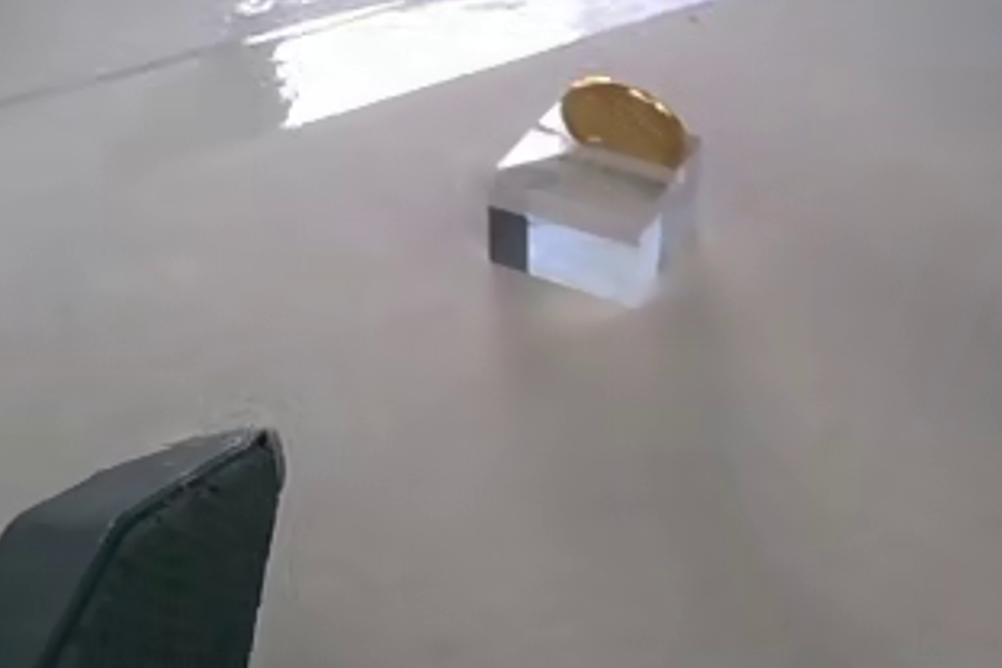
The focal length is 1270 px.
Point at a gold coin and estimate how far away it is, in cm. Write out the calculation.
Pixel: (621, 120)
Edges: (562, 100), (685, 138)
Apparent size = √((685 - 562)² + (138 - 100)²) = 129 px
True size ≈ 2.1 cm
Depth = focal length · true size / apparent size = 1270 · 2.1 / 129 = 20.7 cm
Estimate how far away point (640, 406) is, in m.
0.19
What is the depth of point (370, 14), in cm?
27.4
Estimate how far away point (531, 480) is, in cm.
17.8
